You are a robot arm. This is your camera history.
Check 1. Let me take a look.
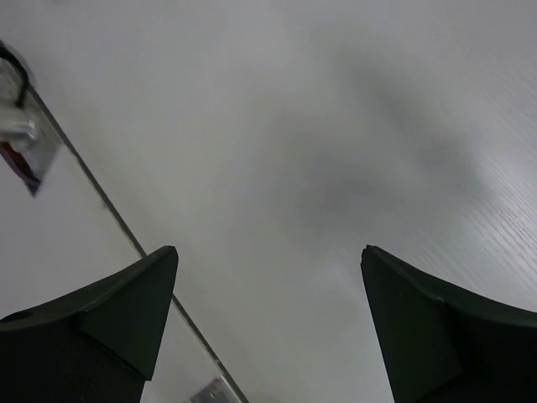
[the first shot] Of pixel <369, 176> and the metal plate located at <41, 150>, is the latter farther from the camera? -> Yes.
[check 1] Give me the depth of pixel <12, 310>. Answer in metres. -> 0.632 m.
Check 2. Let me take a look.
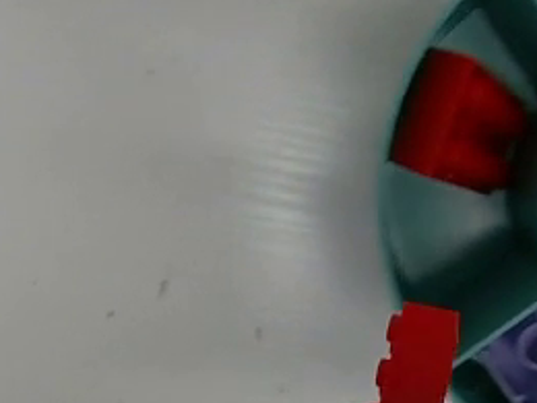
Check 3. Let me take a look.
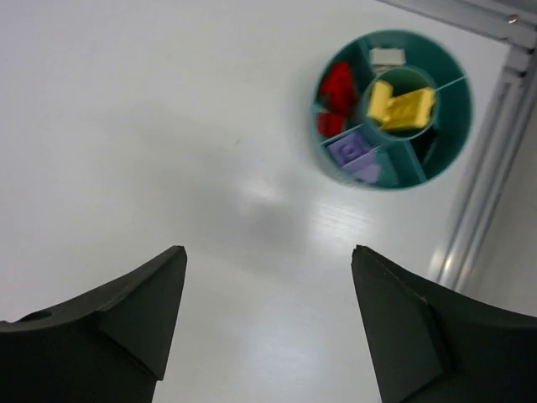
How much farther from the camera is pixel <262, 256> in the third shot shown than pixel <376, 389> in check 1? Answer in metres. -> 0.078 m.
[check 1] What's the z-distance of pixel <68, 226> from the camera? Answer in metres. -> 0.516 m.
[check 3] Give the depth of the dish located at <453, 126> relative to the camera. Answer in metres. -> 0.323 m.
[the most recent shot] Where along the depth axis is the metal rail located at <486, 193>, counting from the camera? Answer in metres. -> 0.403 m.
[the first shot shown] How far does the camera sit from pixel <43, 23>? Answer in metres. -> 0.489 m.
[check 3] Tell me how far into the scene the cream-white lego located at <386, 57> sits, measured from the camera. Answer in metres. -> 0.320 m.
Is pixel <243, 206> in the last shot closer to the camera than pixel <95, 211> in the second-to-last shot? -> No.
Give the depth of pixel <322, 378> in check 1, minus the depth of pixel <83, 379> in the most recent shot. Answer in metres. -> 0.285 m.
